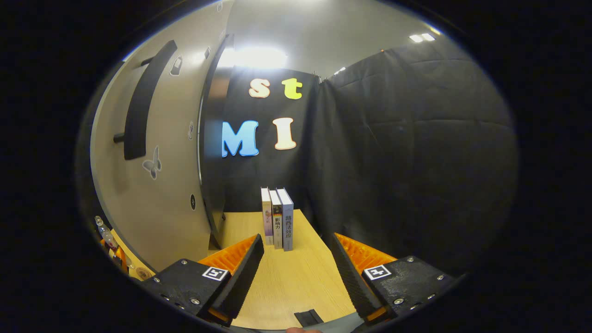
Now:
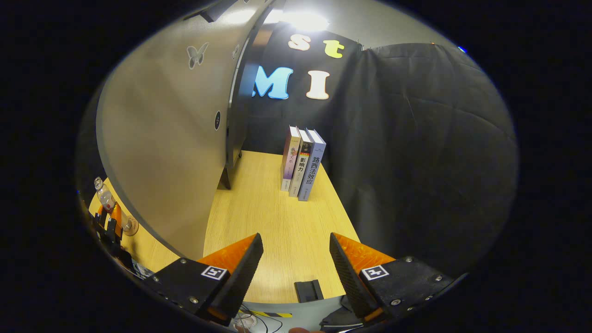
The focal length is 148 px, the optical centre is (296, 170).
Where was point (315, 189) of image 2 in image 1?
[298, 239]
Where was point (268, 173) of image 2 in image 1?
[252, 229]
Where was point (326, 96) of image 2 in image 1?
[294, 144]
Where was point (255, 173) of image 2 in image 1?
[241, 231]
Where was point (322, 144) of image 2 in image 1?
[290, 204]
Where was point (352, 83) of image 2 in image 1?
[316, 124]
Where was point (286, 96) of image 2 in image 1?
[256, 152]
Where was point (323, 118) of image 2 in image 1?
[295, 167]
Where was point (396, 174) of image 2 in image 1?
[375, 203]
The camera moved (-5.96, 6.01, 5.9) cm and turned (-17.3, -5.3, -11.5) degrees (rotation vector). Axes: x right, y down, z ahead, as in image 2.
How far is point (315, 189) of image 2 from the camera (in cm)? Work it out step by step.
In image 1: (298, 239)
Lens distortion: too large to triangulate
Depth ≈ 58.7 cm
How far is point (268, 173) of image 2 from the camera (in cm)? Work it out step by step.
In image 1: (252, 229)
Lens distortion: too large to triangulate
Depth ≈ 61.7 cm
